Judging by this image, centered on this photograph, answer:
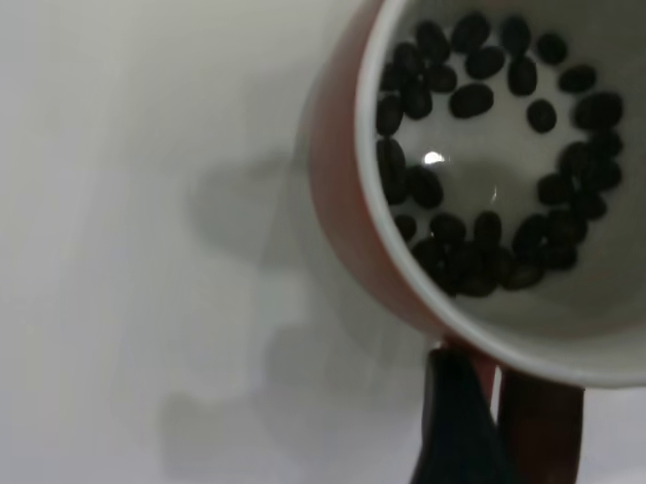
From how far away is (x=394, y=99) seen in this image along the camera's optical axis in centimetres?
18.3

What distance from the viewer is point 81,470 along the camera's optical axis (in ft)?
0.618

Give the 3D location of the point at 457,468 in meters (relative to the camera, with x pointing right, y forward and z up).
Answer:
(0.018, 0.085, -0.031)

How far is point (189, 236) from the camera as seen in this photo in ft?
0.610

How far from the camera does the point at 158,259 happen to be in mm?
186

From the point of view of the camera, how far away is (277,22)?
183mm

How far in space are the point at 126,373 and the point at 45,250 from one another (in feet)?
0.143

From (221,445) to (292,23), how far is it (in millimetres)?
126

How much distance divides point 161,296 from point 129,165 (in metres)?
0.040

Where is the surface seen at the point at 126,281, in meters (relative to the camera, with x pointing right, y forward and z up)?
(-0.058, 0.186, -0.012)

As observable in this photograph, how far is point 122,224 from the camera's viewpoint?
7.31 inches

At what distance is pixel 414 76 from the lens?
0.182 m

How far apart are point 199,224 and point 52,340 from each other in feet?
0.181

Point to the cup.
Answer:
(343,202)

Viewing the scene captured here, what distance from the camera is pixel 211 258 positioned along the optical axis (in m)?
0.186
